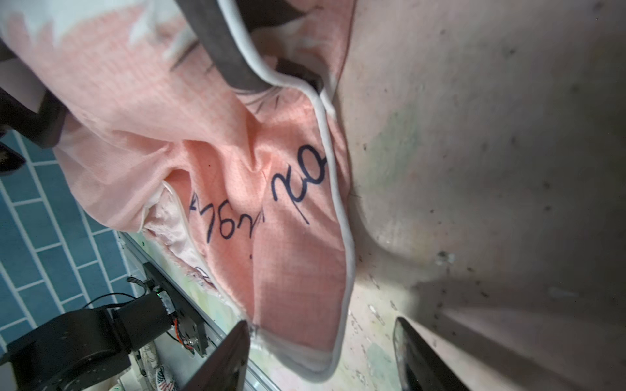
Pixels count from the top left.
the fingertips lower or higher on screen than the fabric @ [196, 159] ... lower
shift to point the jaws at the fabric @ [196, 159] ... 75 millimetres left, then 48 millimetres up
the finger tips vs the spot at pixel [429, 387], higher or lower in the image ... higher
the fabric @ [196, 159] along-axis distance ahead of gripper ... 71 millimetres
